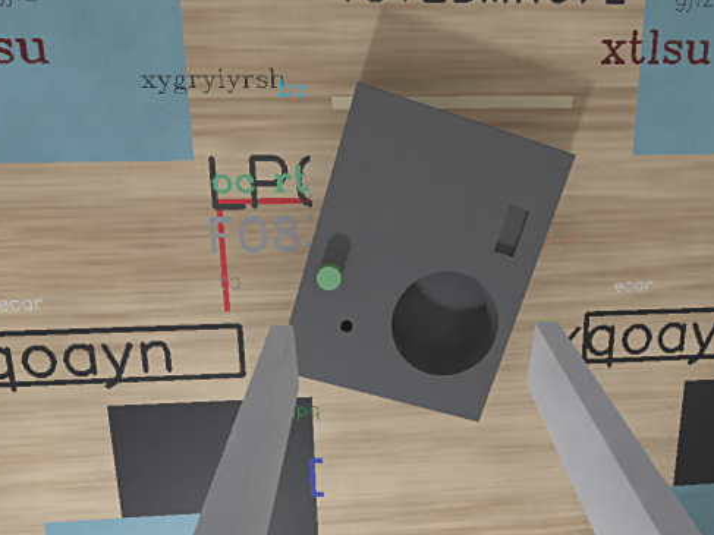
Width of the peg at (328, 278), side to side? About 0.010 m.
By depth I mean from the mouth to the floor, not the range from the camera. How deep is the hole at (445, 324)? About 0.020 m.
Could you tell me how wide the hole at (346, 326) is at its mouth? About 0.006 m.
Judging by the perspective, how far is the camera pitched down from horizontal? About 79°.
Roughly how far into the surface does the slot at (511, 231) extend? About 0.003 m.
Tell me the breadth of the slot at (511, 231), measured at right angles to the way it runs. About 0.009 m.
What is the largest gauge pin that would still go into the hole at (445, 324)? About 0.047 m.
